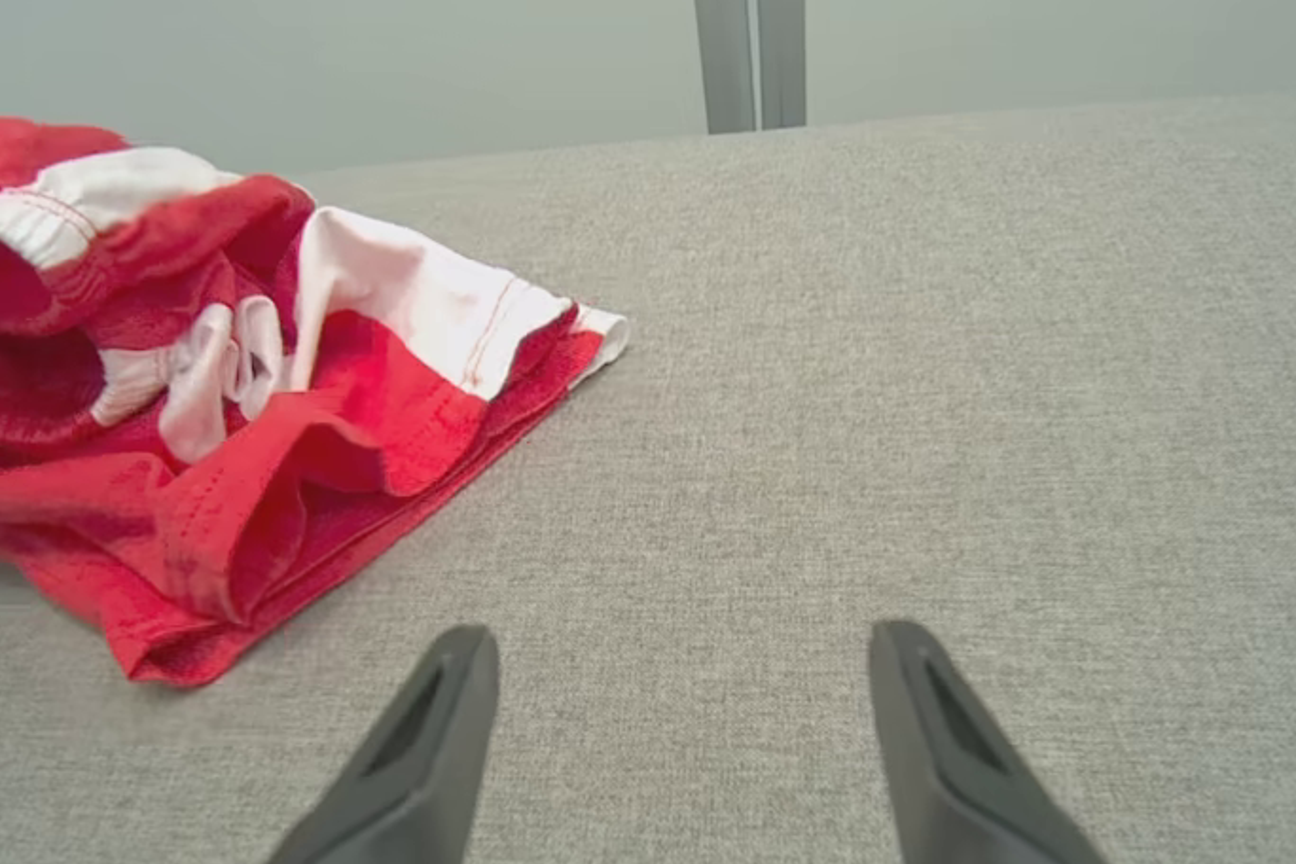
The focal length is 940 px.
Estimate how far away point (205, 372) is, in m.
0.25
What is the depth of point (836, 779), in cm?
18.7
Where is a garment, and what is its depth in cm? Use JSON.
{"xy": [129, 372], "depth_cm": 23.8}
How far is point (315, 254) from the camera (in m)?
0.26
